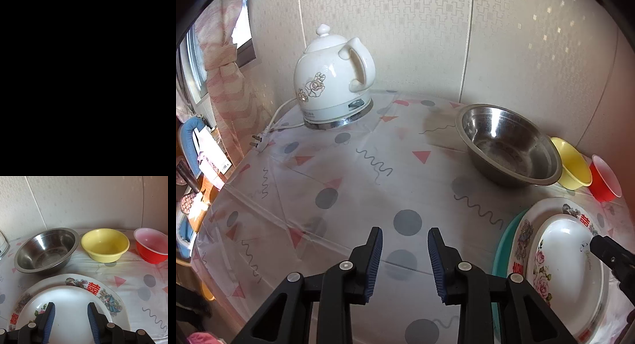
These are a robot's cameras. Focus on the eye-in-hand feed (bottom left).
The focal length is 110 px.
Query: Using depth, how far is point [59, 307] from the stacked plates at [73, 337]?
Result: 5.9 cm
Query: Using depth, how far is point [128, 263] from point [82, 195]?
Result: 26.9 cm
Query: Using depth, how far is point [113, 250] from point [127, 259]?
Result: 4.6 cm
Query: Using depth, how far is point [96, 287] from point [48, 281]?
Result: 8.9 cm
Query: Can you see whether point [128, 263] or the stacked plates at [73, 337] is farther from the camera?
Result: point [128, 263]
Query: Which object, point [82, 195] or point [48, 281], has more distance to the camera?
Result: point [82, 195]
